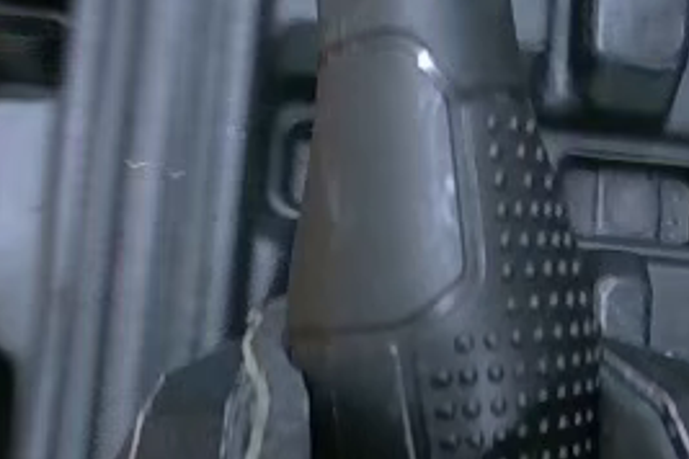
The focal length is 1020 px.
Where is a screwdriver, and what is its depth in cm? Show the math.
Position in the image: (437, 318)
Edge pixels: (296, 239), (575, 235)
Size in pixels = sqrt((575 - 296)^2 + (239 - 235)^2) = 279 px
Actual size ≈ 2.3 cm
Distance from the camera = focal length * actual size / size in pixels = 1020 * 2.3 / 279 = 8.4 cm
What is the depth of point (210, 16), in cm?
14.8
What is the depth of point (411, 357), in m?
0.076
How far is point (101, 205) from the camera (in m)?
0.142
